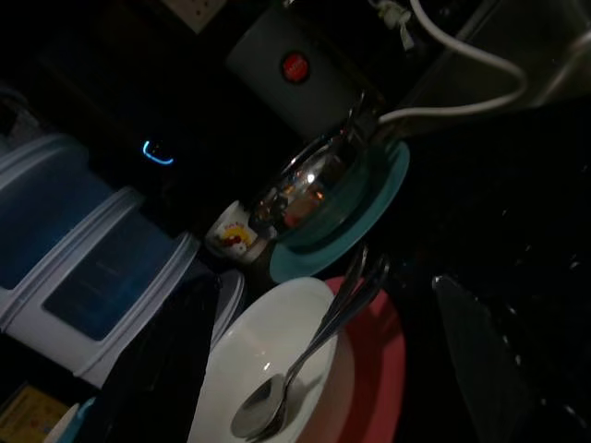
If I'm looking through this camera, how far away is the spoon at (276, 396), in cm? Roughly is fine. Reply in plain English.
The estimated depth of the spoon at (276, 396) from the camera is 23 centimeters.

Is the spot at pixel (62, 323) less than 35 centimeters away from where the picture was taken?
No

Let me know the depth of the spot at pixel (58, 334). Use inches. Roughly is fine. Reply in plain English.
In camera coordinates, the spot at pixel (58, 334) has a depth of 17 inches.

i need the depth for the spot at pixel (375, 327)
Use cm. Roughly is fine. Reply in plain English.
In this image, the depth of the spot at pixel (375, 327) is roughly 23 centimeters.

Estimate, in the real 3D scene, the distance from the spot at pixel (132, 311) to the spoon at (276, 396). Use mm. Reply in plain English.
The distance separating the spot at pixel (132, 311) and the spoon at (276, 396) is roughly 302 millimeters.

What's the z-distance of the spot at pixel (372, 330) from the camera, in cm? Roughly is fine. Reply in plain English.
The spot at pixel (372, 330) sits 23 centimeters from the camera.

